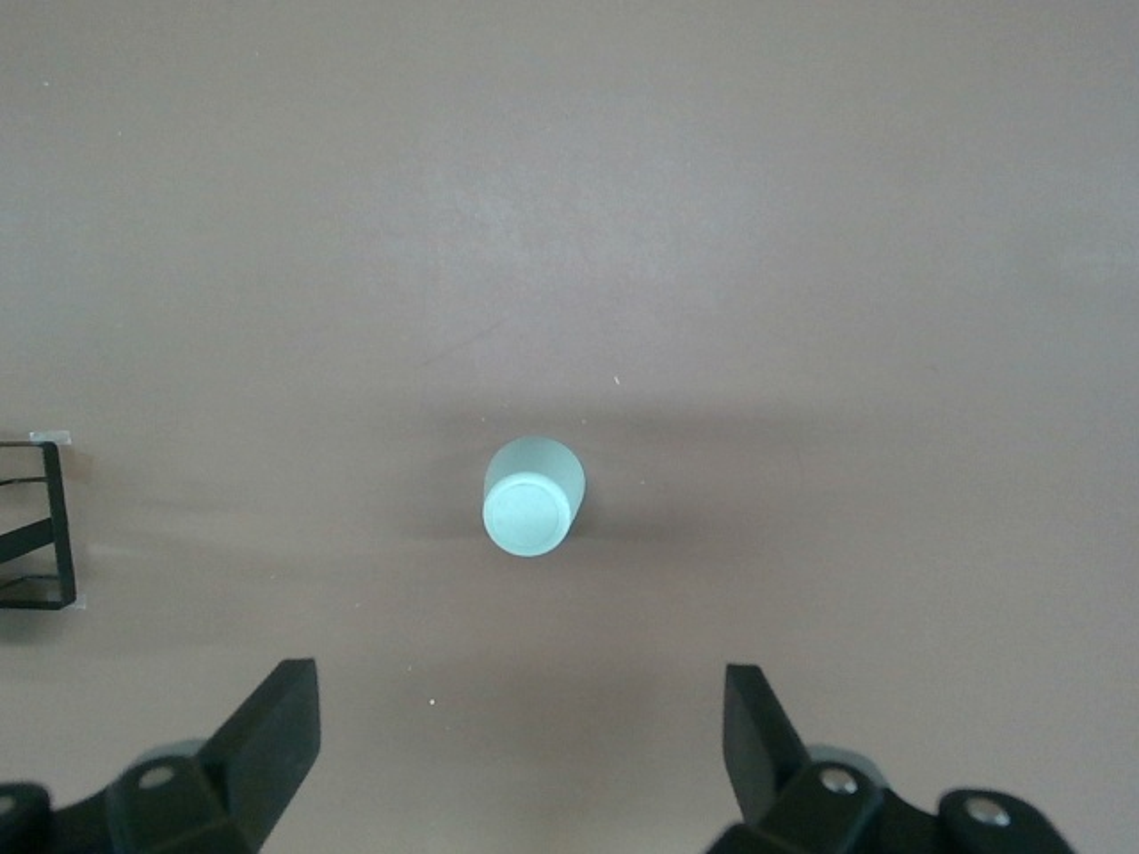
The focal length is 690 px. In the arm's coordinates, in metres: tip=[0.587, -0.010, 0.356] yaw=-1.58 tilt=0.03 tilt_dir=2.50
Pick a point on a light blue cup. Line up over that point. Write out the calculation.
Light blue cup: pixel (536, 479)
Going straight down, the gripper lands at: (561, 445)
Offset right in the picture ≈ -0.015 m
Offset up in the picture ≈ -0.010 m
Picture right, in the arm's axes = (cos(yaw), sin(yaw)) = (cos(-1.58), sin(-1.58)) = (-0.009, -1.000)
Picture up, in the arm's axes = (-sin(yaw), cos(yaw)) = (1.000, -0.009)
Move = offset right × picture right + offset up × picture up = -0.015 × (-0.009, -1.000) + (-0.010) × (1.000, -0.009) = (-0.010, 0.015) m
Target = tip + move = (0.587, -0.010) + (-0.010, 0.015) = (0.577, 0.005) m
Length of the move = √((-0.010)² + 0.015²) = 0.018 m
Lined up before moving (within 0.02 m)? 0.018 < 0.02, so yes
